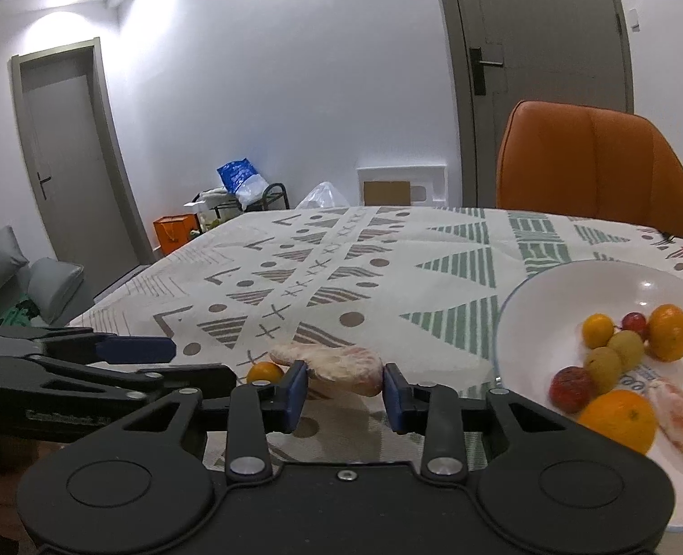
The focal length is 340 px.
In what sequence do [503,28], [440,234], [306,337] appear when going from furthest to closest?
[503,28] → [440,234] → [306,337]

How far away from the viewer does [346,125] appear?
5.225 ft

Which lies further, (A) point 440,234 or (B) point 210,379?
(A) point 440,234

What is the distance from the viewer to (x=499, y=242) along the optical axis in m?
0.316

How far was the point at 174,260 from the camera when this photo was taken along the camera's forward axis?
17.12 inches

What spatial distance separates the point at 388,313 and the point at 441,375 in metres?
0.069

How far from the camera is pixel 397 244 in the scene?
1.150 ft

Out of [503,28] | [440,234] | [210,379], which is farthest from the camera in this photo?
[503,28]

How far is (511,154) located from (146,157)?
2.609m

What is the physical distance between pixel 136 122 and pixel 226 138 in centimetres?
100.0

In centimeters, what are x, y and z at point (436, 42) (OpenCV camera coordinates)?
(42.3, -107.1, 121.0)

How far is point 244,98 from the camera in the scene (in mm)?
1706

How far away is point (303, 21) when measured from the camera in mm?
1358

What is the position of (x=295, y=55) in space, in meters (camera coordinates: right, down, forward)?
(-0.246, -1.163, 1.478)

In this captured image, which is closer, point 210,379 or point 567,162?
point 210,379

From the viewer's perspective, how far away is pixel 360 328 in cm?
23.7

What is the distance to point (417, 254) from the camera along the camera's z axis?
32.6 centimetres

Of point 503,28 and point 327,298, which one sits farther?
point 503,28

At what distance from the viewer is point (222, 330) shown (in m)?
0.263

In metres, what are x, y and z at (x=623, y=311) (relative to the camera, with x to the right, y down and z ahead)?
(0.201, 0.022, 0.176)

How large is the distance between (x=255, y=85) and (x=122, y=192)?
139.8 cm

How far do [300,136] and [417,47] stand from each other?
783 mm

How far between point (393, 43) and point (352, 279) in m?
1.495
